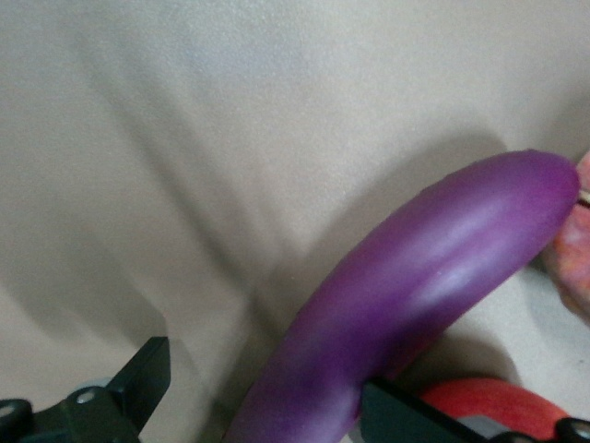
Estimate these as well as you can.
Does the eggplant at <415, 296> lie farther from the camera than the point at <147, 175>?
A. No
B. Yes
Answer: A
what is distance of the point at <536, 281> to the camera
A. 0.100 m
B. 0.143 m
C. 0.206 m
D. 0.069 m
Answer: B
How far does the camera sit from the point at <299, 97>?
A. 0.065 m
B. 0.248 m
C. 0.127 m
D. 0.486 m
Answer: C
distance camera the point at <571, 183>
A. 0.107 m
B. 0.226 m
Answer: A
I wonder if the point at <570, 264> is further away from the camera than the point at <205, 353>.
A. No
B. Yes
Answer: A
